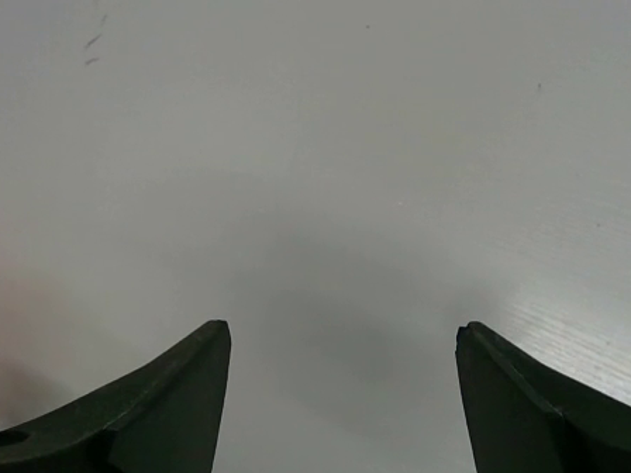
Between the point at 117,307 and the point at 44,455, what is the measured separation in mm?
395

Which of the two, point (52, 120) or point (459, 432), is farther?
point (52, 120)

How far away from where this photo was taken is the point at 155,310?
42.9cm

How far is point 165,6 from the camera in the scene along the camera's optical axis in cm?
46.8

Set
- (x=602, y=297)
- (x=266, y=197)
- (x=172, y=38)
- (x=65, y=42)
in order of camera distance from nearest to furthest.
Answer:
1. (x=602, y=297)
2. (x=266, y=197)
3. (x=172, y=38)
4. (x=65, y=42)

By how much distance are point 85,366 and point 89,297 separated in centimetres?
5.4

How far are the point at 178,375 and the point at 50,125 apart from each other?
44.3 centimetres

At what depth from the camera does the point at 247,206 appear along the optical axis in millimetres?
420

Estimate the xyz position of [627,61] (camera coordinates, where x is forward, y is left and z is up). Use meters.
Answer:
(0.359, -0.209, 0.118)

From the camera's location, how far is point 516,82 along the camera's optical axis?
1.240 feet

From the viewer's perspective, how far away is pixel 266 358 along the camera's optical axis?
399mm

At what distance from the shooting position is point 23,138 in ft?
1.601

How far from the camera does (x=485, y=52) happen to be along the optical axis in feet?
1.270

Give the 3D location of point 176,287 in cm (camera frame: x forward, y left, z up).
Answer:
(42.7, 10.5, -3.9)

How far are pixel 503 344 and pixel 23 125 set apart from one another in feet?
1.594

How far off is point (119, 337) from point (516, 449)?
38.9 centimetres

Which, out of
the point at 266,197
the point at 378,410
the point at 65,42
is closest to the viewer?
the point at 378,410

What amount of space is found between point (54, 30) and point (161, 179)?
17.8 cm

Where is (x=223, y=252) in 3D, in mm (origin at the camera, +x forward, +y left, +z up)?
(420, 68, -12)

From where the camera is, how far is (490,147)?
37.6 cm

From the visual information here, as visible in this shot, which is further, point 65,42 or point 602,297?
point 65,42

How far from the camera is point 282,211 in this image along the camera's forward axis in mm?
412

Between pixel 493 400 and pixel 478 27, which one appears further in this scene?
pixel 478 27
